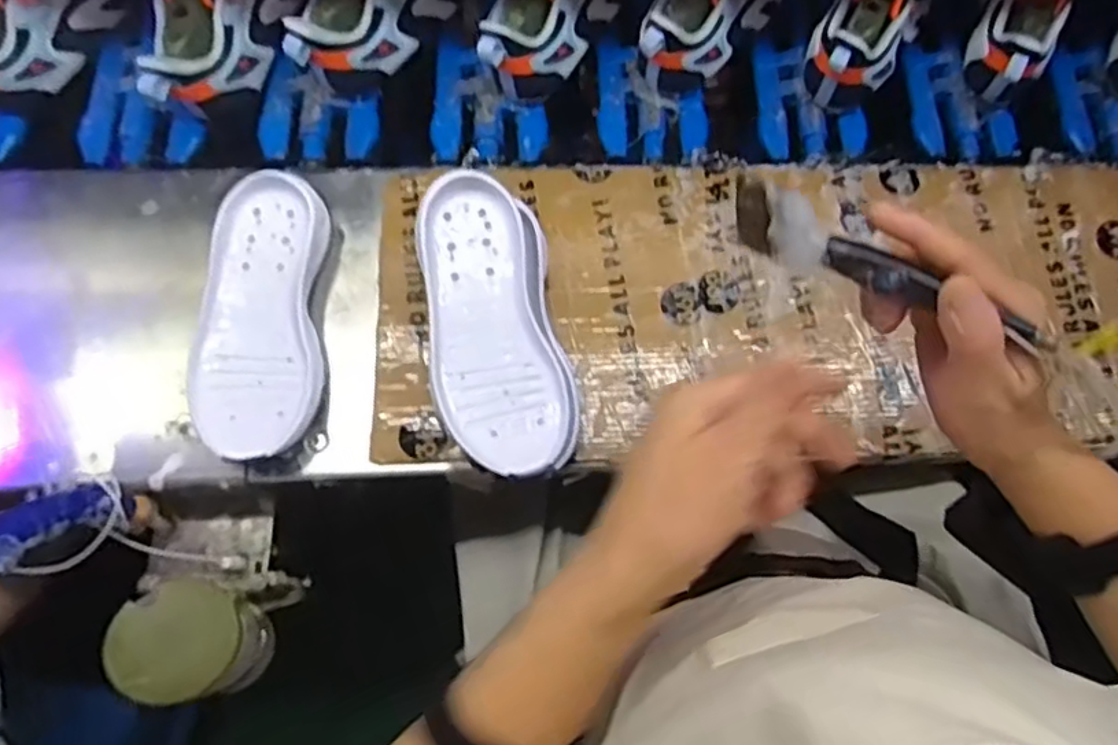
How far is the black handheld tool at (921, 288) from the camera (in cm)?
34.9
